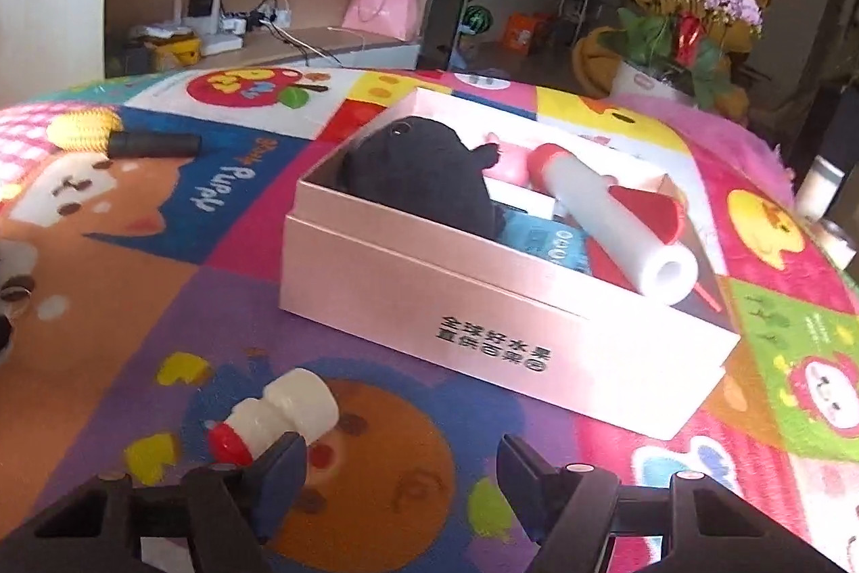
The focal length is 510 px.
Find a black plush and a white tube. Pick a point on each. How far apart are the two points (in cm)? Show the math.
Black plush: at (416, 168), depth ≈ 21.7 cm
White tube: at (661, 272), depth ≈ 19.2 cm
Difference across the image ≈ 11.3 cm
Depth difference = 21.7 - 19.2 = 2.5 cm
Distance = √(difference across the image² + depth difference²) = √(11.3² + 2.5²) = 11.6 cm
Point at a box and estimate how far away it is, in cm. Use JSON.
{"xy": [454, 299], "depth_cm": 20.8}
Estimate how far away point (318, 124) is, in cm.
42.4
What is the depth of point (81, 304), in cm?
21.8
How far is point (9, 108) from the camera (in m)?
0.40
